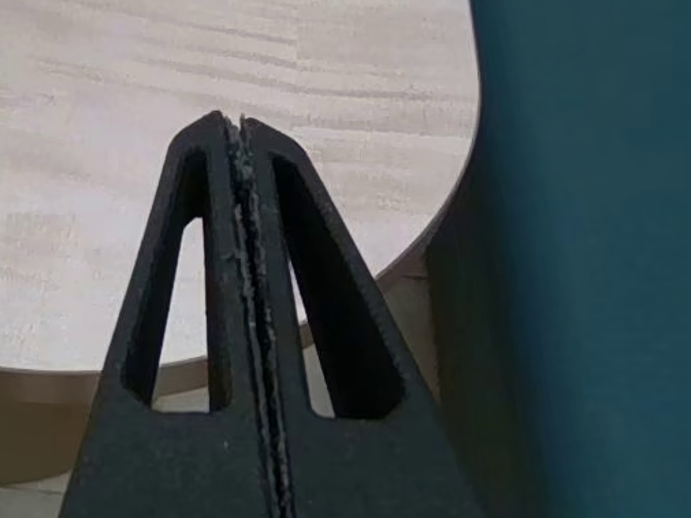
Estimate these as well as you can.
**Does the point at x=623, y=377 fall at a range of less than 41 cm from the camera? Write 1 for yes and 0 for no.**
0

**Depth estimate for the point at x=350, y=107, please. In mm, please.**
Roughly 335 mm.

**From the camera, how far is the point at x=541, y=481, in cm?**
Roughly 63.4 cm.

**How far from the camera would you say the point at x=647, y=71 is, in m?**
Roughly 0.842 m.

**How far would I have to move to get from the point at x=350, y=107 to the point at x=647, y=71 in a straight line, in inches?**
Roughly 22.8 in.

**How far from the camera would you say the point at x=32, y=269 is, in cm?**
Roughly 27.0 cm.

